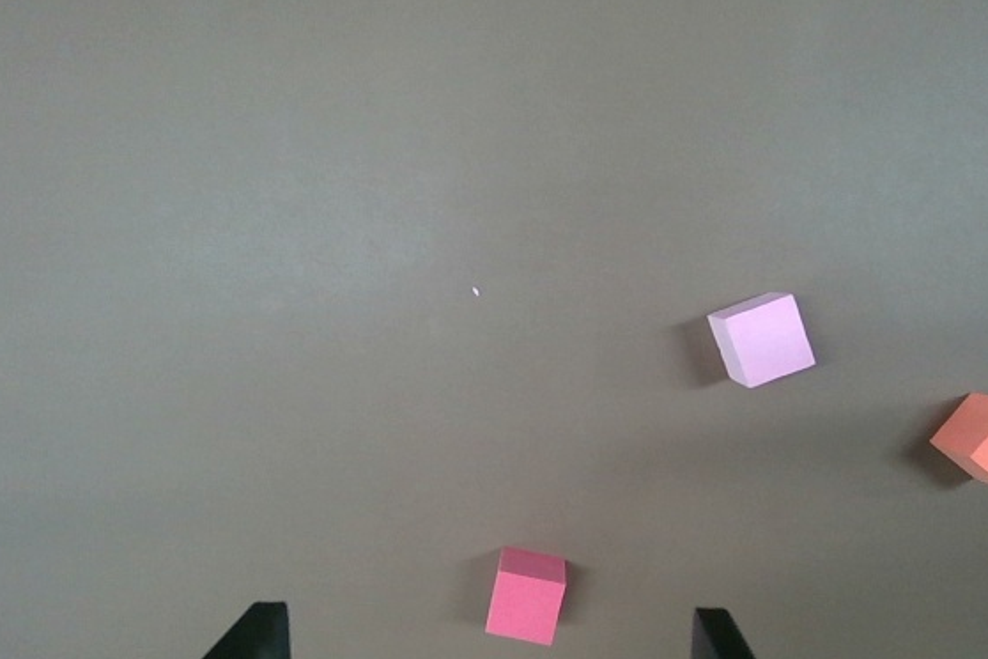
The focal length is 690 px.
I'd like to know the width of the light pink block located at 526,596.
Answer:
2.3 in
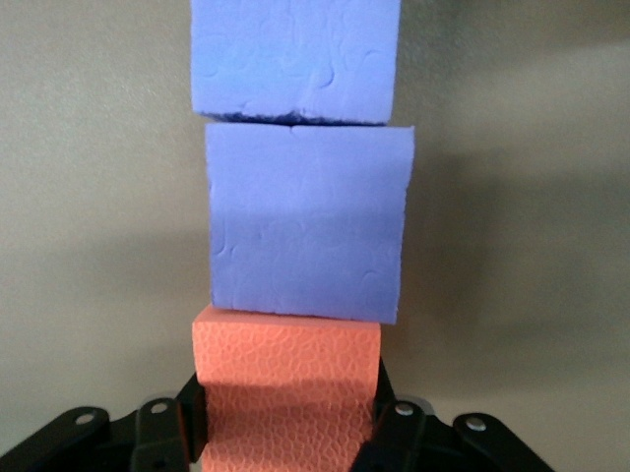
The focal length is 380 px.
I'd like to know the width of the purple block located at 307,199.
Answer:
2.3 in
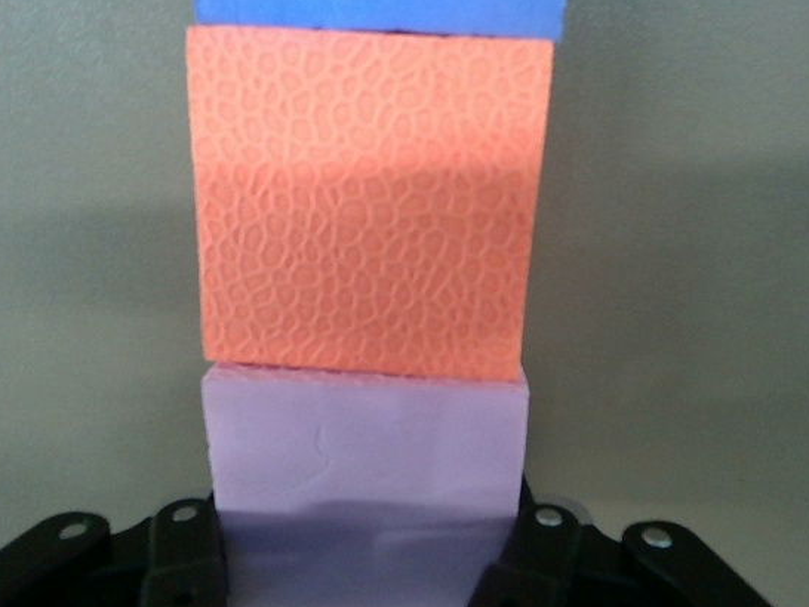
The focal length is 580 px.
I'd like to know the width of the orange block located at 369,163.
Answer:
2.0 in
